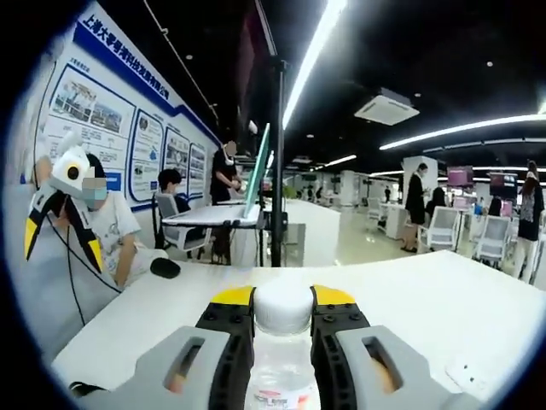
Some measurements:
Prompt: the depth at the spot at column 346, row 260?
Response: 99.0 inches

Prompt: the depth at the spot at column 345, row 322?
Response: 2.5 inches

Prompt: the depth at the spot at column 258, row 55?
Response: 12.5 inches

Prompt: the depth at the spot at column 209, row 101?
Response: 117.5 inches

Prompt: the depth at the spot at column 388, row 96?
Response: 79.6 inches

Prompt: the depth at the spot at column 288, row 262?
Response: 86.4 inches

